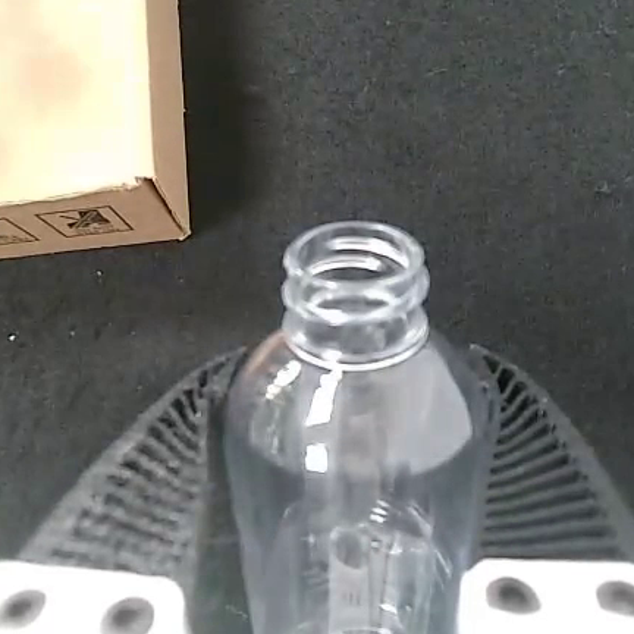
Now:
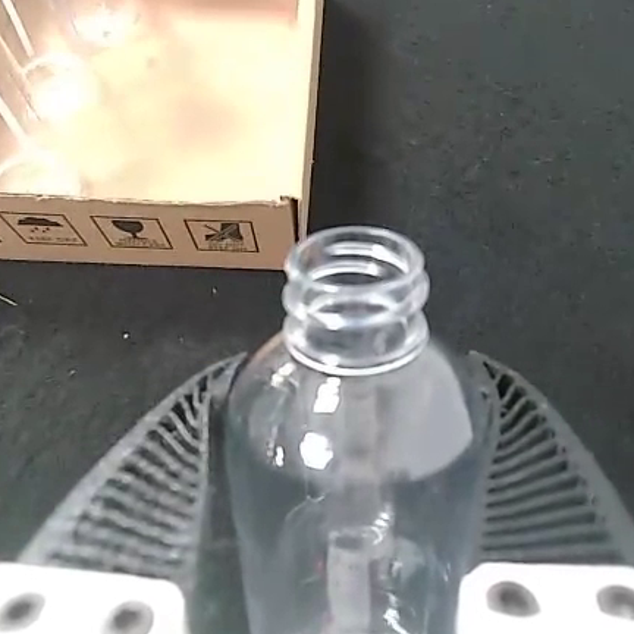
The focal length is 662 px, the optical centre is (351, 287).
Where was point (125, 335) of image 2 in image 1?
[11, 337]
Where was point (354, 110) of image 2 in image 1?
[224, 40]
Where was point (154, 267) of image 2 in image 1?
[30, 257]
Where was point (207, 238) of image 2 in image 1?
[71, 226]
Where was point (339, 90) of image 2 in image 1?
[205, 17]
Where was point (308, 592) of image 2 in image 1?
moved
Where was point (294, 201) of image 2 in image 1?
[148, 180]
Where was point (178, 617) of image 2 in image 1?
on the gripper
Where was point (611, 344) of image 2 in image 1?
[522, 268]
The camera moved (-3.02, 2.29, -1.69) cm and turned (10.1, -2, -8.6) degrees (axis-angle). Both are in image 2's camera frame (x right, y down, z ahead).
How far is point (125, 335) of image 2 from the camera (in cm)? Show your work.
Match in image 1: (11, 337)
Lens distortion: small
With the camera's turn undone = (11, 337) rotated by (-10.1, 2, 8.6) degrees = (20, 404)
Parallax in x = 20 - 125 = -105 px
Pixels from centre = 20 - 351 = -331 px
Depth = (focal length * move right - pixels from centre * move ahead) / parallax = (662 * (-3.02) - (-331) * (-1.69)) / (-105) = (-1999.24 - 559.39) / (-105) = -2558.63 / (-105) = 24.4 cm
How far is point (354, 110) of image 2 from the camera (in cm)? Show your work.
Match in image 1: (224, 40)
Lens distortion: small
With the camera's turn undone = (224, 40) rotated by (-10.1, 2, 8.6) degrees = (281, 153)
Parallax in x = 281 - 354 = -73 px
Pixels from centre = 281 - 351 = -70 px
Depth = (focal length * move right - pixels from centre * move ahead) / parallax = (662 * (-3.02) - (-70) * (-1.69)) / (-73) = (-1999.24 - 118.3) / (-73) = -2117.54 / (-73) = 29.0 cm
